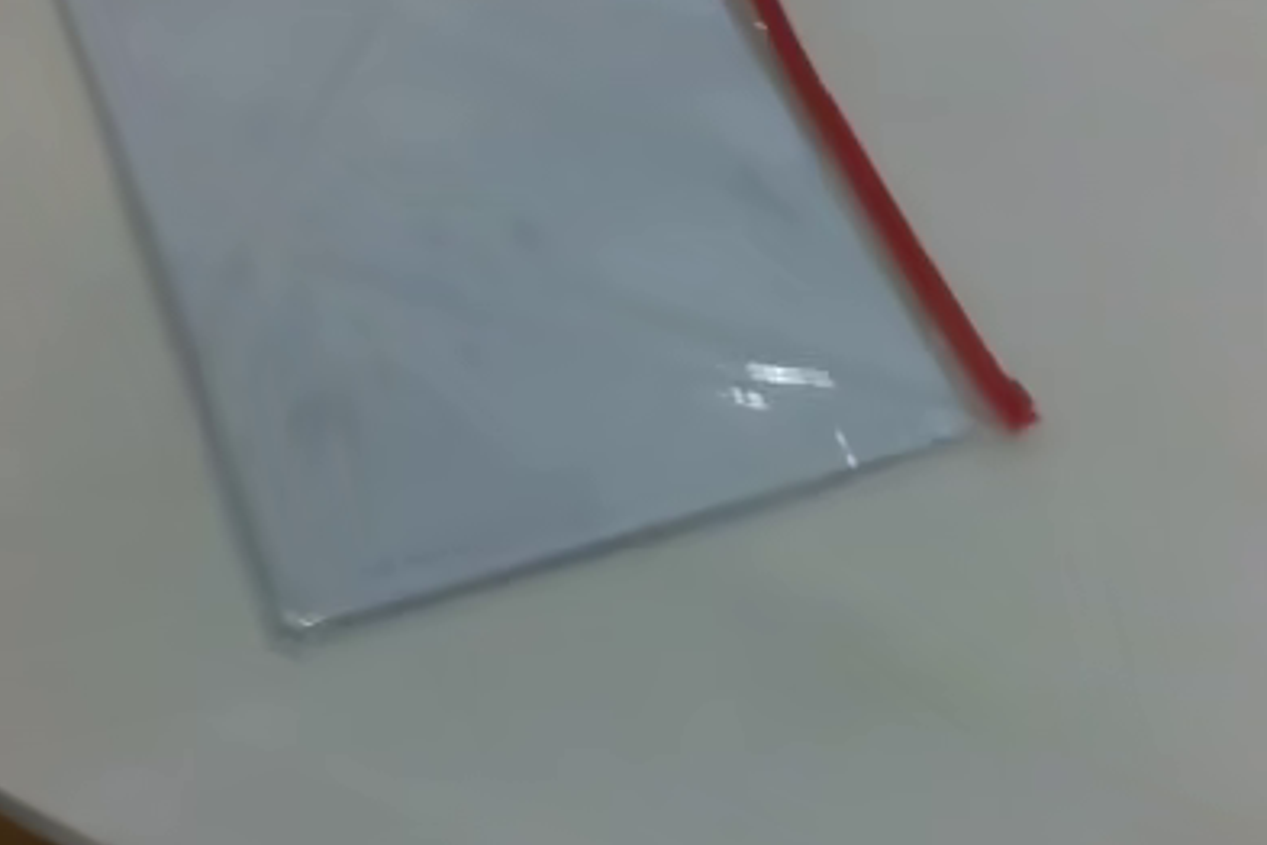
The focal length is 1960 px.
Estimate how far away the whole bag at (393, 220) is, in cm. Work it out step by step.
Actual size ≈ 23.1 cm
Opposite edges: (163, 296), (816, 82)
Apparent size = √((816 - 163)² + (296 - 82)²) = 687 px
Distance from the camera = focal length × actual size / apparent size = 1960 × 23.1 / 687 = 65.9 cm
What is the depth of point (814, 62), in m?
0.676
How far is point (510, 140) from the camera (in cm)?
64.7
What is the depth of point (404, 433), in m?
0.580
